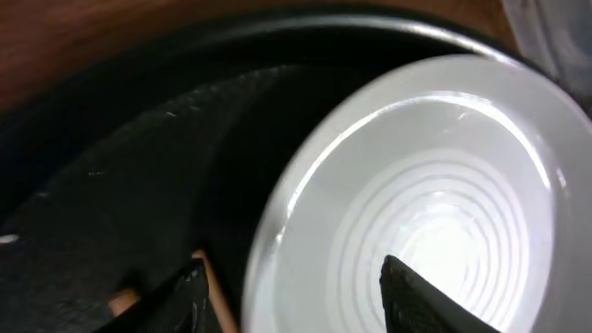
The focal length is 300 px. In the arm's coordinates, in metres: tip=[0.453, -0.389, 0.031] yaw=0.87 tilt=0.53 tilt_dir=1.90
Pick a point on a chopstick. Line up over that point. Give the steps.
Chopstick: pixel (215, 295)
Spot straight below the gripper: (277, 252)
Error right in the image ≈ -0.024 m
Error up in the image ≈ -0.019 m
Image right, in the arm's axes = (cos(yaw), sin(yaw)) = (cos(0.87), sin(0.87)) = (0.645, 0.764)
Image up, in the arm's axes = (-sin(yaw), cos(yaw)) = (-0.764, 0.645)
Move = error right × image right + error up × image up = -0.024 × (0.645, 0.764) + (-0.019) × (-0.764, 0.645) = (-0.001, -0.031) m
New position = tip + move = (0.453, -0.389) + (-0.001, -0.031) = (0.452, -0.420) m
Distance to move = √((-0.001)² + (-0.031)²) = 0.031 m
Already lined up (within 0.02 m)? 0.031 ≥ 0.02, so no
